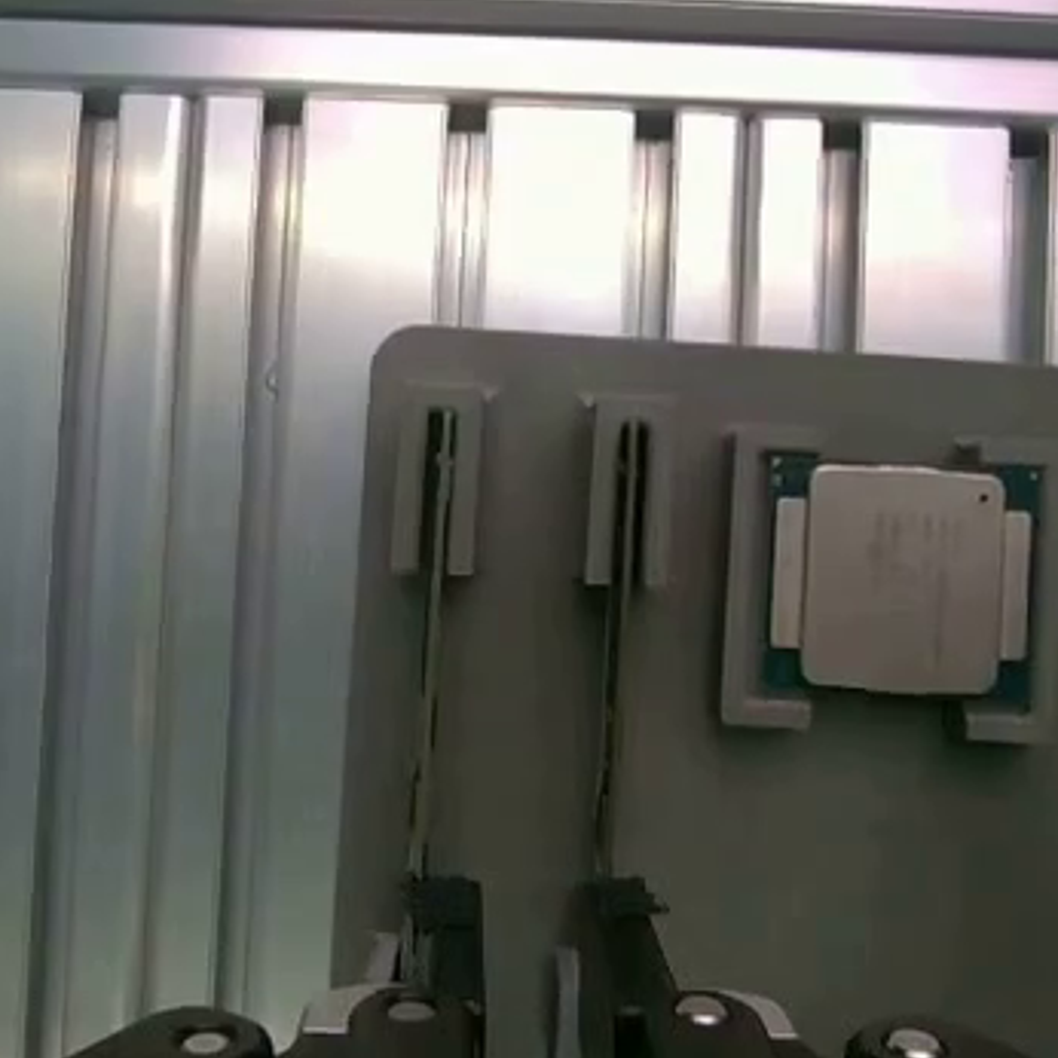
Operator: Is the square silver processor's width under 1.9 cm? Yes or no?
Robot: no
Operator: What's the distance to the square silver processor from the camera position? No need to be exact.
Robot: 23 cm
